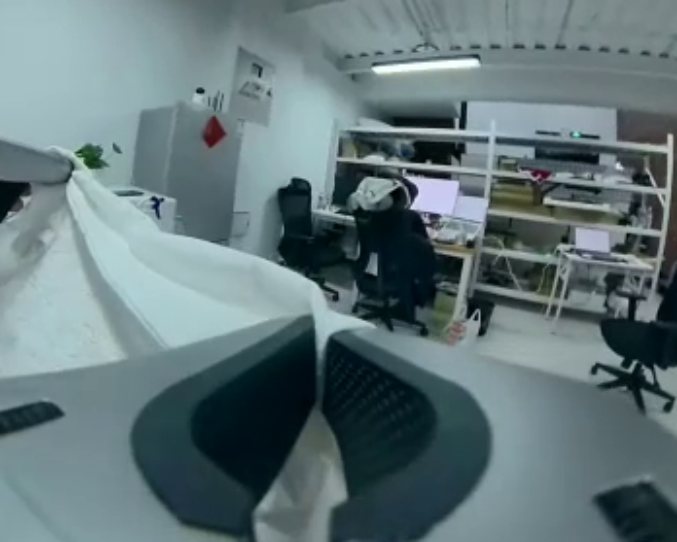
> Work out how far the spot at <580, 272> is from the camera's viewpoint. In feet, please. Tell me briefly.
Looks like 8.8 ft.
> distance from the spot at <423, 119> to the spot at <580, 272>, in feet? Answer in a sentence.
I get 11.4 ft.
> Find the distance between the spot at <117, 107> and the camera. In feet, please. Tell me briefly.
4.4 ft or so.
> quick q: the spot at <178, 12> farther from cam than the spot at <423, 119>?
no
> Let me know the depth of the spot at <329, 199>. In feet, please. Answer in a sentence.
That's 11.4 ft.
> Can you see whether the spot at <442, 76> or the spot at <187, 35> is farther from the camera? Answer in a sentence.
My answer is the spot at <442, 76>.
